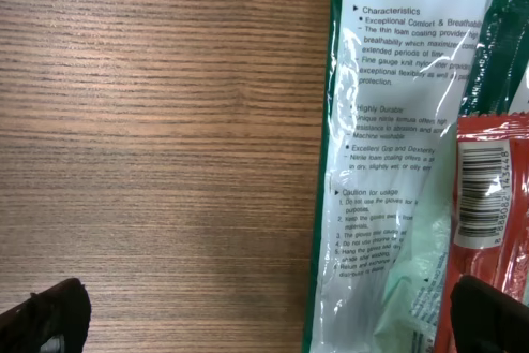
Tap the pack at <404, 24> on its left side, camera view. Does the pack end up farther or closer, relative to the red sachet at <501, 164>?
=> closer
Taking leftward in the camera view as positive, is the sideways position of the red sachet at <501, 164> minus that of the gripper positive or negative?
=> negative
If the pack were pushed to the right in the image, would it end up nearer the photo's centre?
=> no
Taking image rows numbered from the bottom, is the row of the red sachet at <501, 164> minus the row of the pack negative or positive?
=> negative
